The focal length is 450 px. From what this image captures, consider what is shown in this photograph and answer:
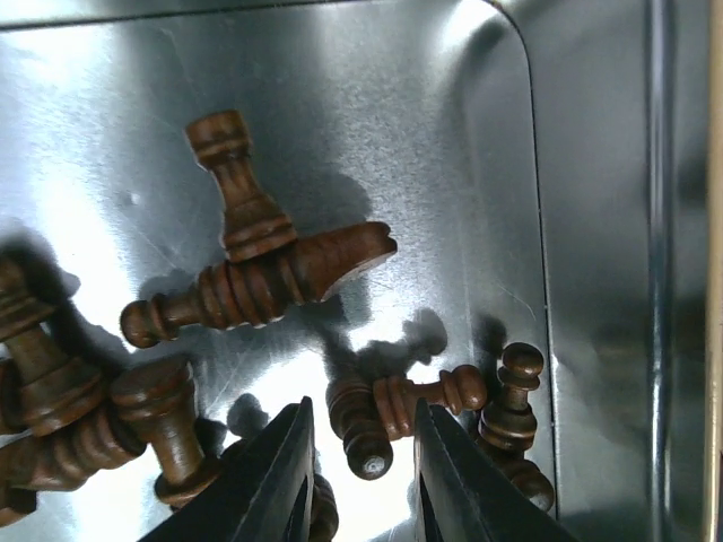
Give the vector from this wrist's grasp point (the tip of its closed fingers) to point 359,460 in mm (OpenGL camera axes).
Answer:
(-1, -8, -3)

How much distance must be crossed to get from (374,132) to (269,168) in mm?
28

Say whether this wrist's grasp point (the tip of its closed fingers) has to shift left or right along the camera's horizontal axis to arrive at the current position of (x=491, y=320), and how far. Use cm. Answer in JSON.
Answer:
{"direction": "right", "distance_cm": 3.7}

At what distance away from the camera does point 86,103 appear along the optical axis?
0.322ft

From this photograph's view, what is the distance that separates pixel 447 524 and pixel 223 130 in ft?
0.278

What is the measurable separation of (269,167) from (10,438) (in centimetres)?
8.7

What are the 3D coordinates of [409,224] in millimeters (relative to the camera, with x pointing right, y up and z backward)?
(12, 13, -118)

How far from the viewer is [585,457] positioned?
12.4 cm

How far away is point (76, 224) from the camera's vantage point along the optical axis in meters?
0.102

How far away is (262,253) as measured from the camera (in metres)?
0.096

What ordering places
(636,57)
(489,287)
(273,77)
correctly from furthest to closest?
1. (489,287)
2. (273,77)
3. (636,57)

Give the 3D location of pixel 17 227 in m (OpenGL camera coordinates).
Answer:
(-0.079, 0.011, -0.100)

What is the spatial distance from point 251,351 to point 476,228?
0.069 metres

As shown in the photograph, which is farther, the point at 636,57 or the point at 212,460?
the point at 212,460

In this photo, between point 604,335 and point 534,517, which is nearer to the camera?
point 534,517

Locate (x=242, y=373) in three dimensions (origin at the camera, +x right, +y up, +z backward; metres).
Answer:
(-0.032, -0.026, -0.118)

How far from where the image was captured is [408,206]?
0.117m

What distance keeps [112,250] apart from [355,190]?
60 millimetres

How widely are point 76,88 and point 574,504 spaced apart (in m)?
0.174

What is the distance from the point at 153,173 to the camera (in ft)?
0.339

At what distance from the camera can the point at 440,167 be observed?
0.384ft

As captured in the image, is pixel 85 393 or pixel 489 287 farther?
pixel 489 287

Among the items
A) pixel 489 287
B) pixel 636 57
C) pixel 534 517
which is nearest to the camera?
pixel 534 517

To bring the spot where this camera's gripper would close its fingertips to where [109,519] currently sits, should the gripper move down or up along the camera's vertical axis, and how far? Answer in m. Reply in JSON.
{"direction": "down", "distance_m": 0.032}

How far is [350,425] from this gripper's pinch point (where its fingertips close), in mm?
13

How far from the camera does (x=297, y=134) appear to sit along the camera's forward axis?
108mm

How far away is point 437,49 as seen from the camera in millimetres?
111
